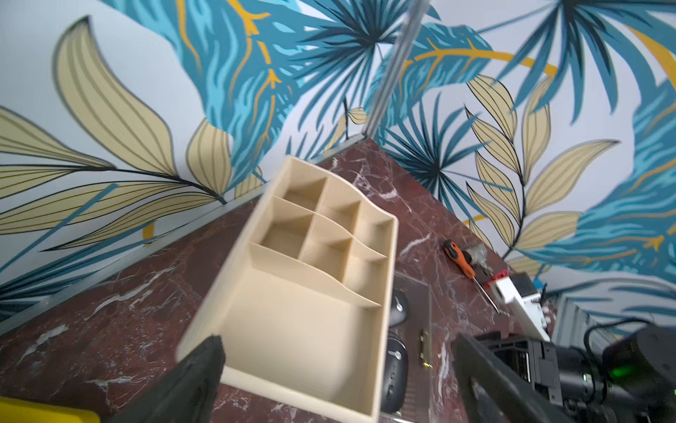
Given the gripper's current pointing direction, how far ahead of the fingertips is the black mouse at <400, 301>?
roughly 22.8 cm
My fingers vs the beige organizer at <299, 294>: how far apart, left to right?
left by 3.9 cm
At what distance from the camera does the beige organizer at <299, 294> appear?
roughly 24.4 cm
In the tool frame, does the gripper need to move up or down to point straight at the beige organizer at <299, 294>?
down
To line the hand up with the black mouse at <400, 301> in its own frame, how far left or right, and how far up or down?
right by 10.6 cm, then down by 22.0 cm
